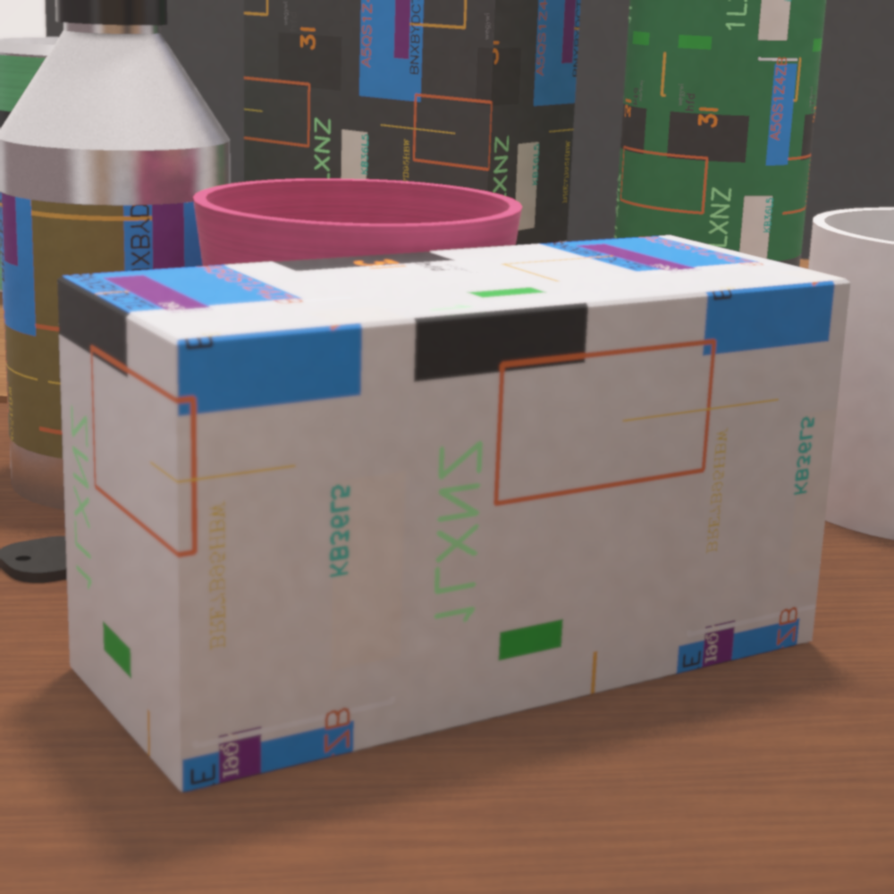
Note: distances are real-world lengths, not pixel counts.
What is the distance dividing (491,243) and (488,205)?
0.041 metres

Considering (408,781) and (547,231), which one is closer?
(408,781)

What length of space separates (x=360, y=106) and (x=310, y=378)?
1.388ft

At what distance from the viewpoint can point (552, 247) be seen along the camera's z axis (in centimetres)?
38.4

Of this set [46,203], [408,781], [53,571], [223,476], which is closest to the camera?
[223,476]

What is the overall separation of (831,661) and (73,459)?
176 mm

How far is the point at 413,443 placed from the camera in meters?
0.309

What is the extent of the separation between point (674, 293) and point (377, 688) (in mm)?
101

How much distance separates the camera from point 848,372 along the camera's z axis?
454 mm

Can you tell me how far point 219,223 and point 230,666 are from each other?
0.413 ft

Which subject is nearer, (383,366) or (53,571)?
(383,366)

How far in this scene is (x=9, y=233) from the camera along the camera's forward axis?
44.3 cm

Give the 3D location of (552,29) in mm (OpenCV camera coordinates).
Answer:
(44, -173, 674)

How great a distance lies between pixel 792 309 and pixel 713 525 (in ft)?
0.163

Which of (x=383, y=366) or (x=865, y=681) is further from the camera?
(x=865, y=681)

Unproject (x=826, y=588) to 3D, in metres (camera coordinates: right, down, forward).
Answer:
(0.097, 0.036, 0.417)

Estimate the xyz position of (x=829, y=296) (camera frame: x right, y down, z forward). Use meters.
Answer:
(0.084, -0.033, 0.355)

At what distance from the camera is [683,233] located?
24.87 inches

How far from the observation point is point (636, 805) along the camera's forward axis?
30.5cm

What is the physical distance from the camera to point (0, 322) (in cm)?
66.7

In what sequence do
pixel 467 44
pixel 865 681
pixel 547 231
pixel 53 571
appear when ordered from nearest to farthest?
pixel 865 681 → pixel 53 571 → pixel 467 44 → pixel 547 231

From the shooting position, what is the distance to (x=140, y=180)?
16.89 inches

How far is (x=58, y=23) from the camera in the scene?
41.48 inches
